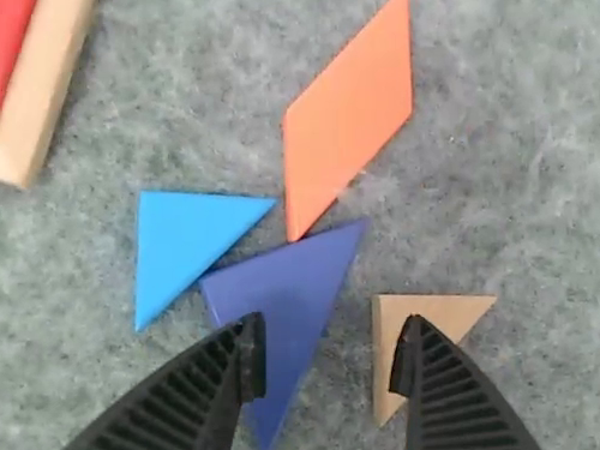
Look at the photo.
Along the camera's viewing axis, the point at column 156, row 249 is 0.134 metres out.
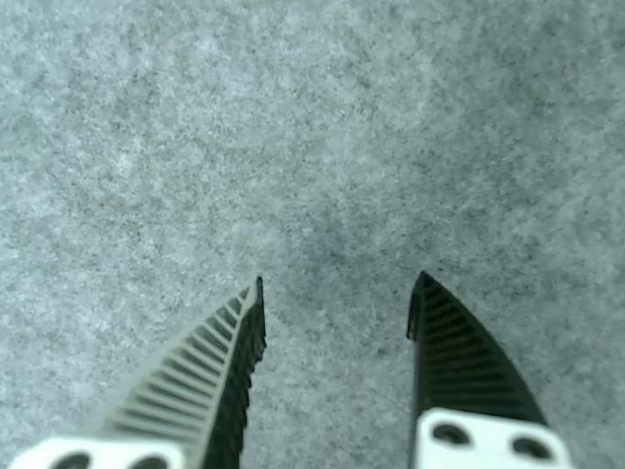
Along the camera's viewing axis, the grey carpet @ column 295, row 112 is 0.142 metres out.
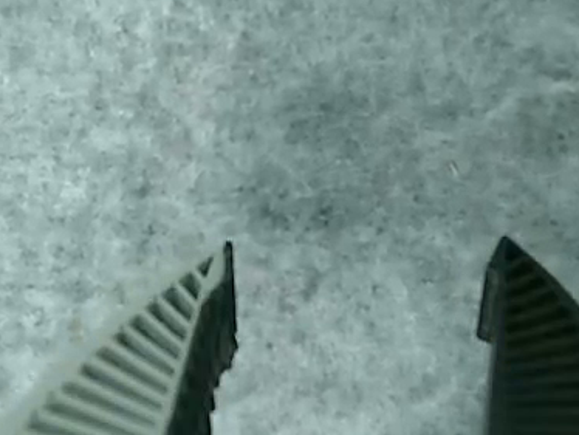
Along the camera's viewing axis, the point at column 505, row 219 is 0.137 metres out.
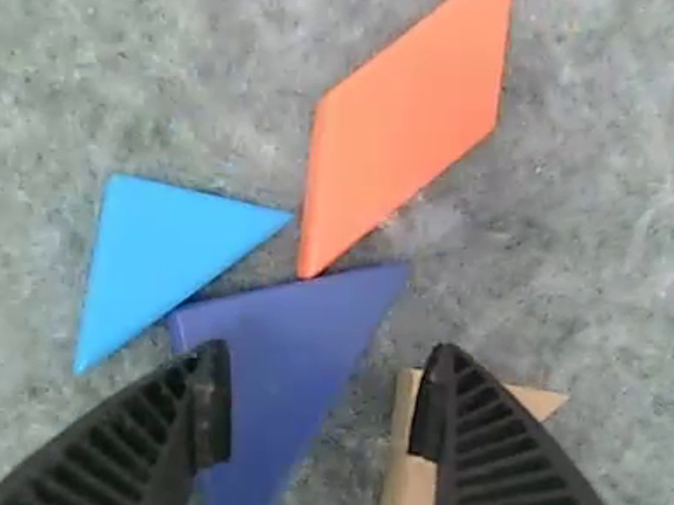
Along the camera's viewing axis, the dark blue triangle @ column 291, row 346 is 0.143 metres out.
